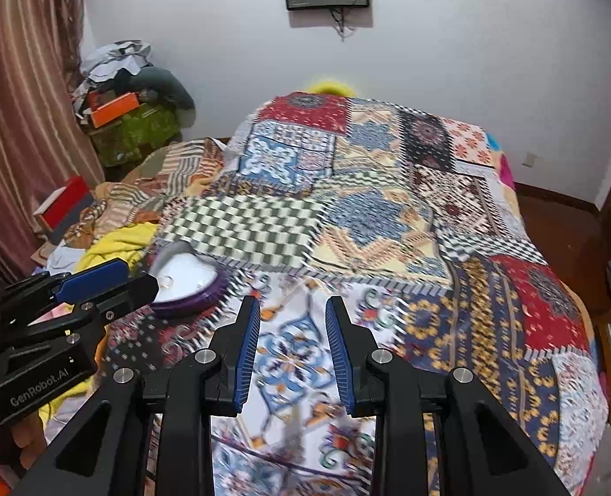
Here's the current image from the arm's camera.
Who is nearer to the camera, the spot at (x=327, y=13) or the spot at (x=144, y=229)?
Options: the spot at (x=327, y=13) | the spot at (x=144, y=229)
the spot at (x=144, y=229)
Could you check which is nearer to the camera, the spot at (x=196, y=190) or the spot at (x=352, y=270)?
Options: the spot at (x=196, y=190) | the spot at (x=352, y=270)
the spot at (x=352, y=270)
How far is the spot at (x=88, y=124) from me, looking through this camera?
Options: 2.03 metres | 0.32 metres | 1.09 metres | 0.59 metres
1.09 metres
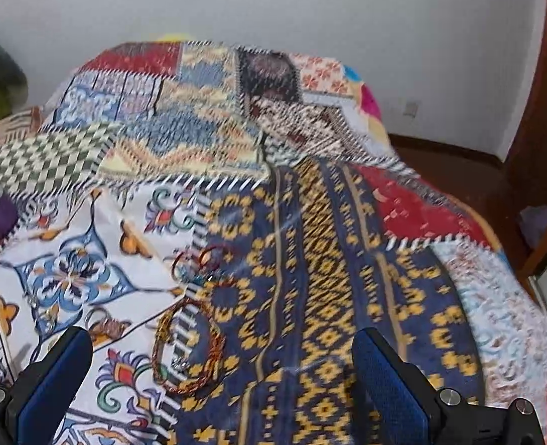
Who is nearer to the camera, the spot at (x=433, y=109) or the spot at (x=207, y=307)?
Options: the spot at (x=207, y=307) | the spot at (x=433, y=109)
the spot at (x=207, y=307)
Could you check which is nearer to the camera, the spot at (x=299, y=109) or the spot at (x=56, y=22)?
Options: the spot at (x=56, y=22) | the spot at (x=299, y=109)
the spot at (x=299, y=109)
How far is the spot at (x=169, y=90) from me, looking through this camera?
Options: 0.59 metres | 1.15 metres | 2.23 metres | 4.32 metres
0.59 metres
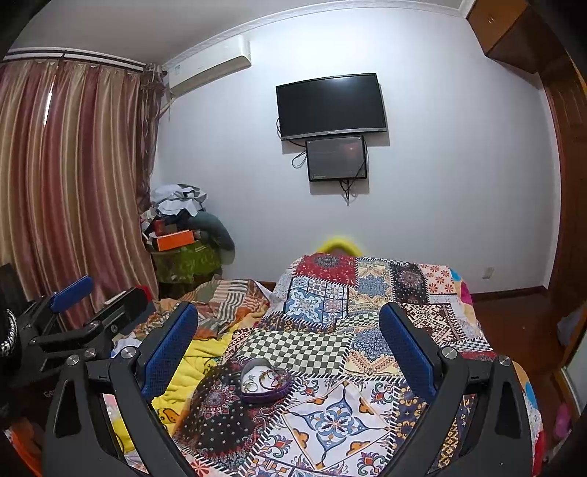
Could you check which is nearer to the camera, the spot at (x=196, y=139) or the spot at (x=169, y=230)?
Options: the spot at (x=196, y=139) | the spot at (x=169, y=230)
the spot at (x=169, y=230)
How far is the spot at (x=301, y=47) from me, looking through this camera?
Options: 1.27 metres | 2.78 metres
1.27 metres
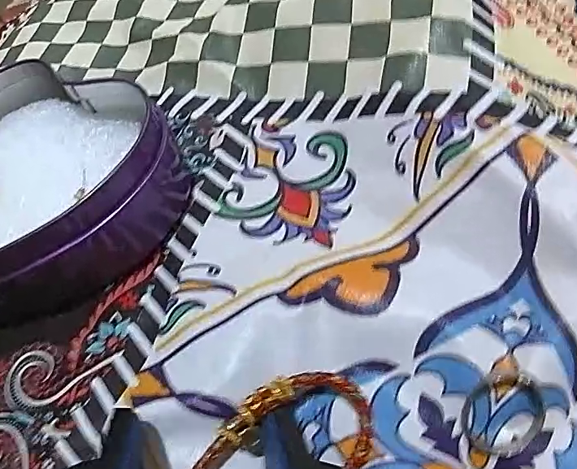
How far is the spot at (x=331, y=362) from me, looking through this camera?
Options: 0.03 metres | 0.04 metres | 0.12 metres | 0.07 metres
0.12 metres
